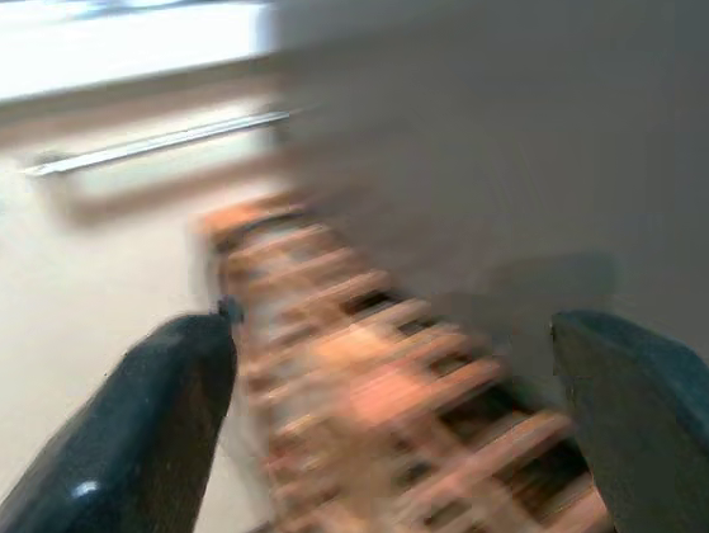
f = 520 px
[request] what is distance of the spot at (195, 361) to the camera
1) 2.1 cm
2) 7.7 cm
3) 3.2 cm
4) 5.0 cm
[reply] 2
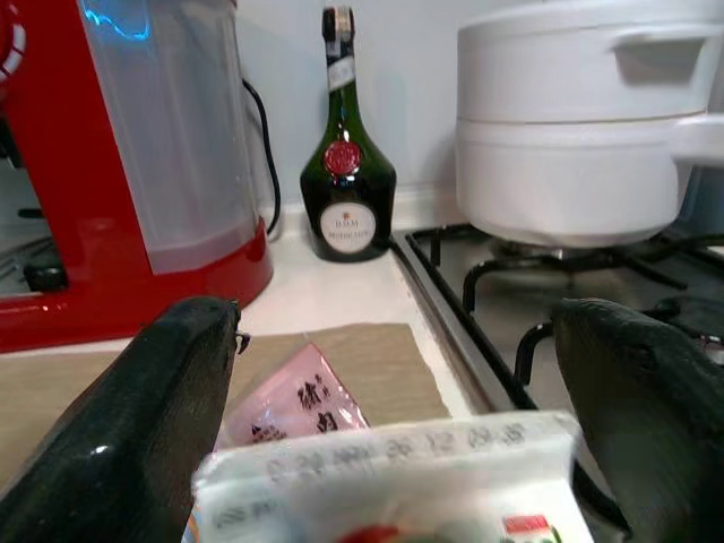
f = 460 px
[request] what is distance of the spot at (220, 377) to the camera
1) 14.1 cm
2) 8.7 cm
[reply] 2
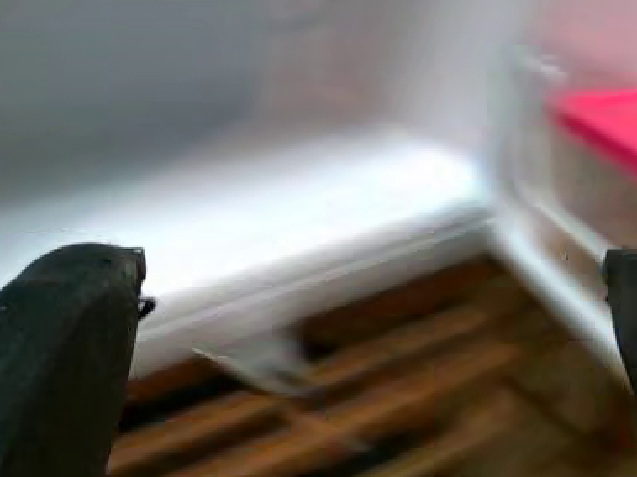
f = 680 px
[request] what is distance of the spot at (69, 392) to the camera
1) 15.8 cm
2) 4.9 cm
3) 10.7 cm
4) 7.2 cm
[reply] 4
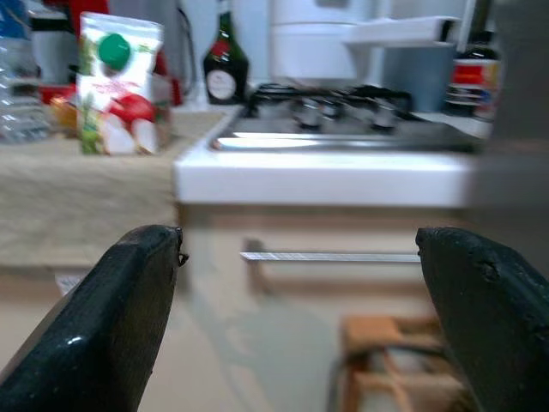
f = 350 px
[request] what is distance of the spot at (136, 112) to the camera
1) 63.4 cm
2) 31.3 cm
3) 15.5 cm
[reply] 2
